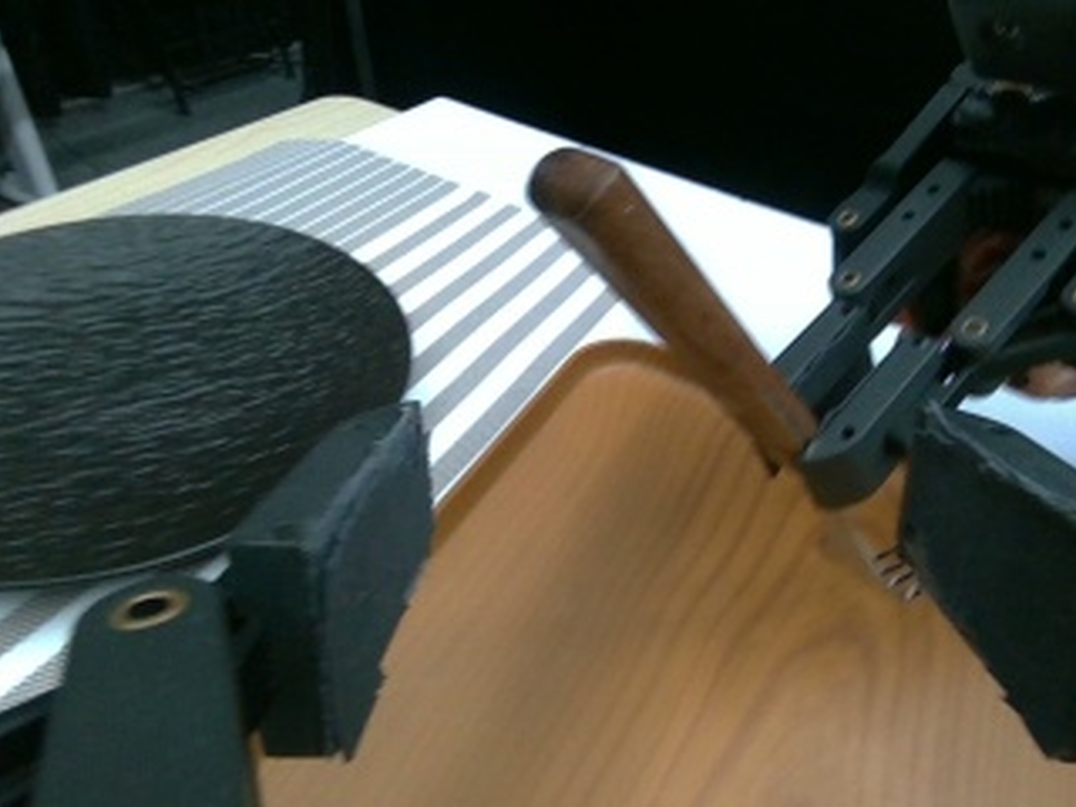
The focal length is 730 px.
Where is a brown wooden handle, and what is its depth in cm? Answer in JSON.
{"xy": [590, 200], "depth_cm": 9.7}
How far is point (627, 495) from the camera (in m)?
0.285
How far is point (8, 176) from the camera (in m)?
1.475
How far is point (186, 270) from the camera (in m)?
0.336
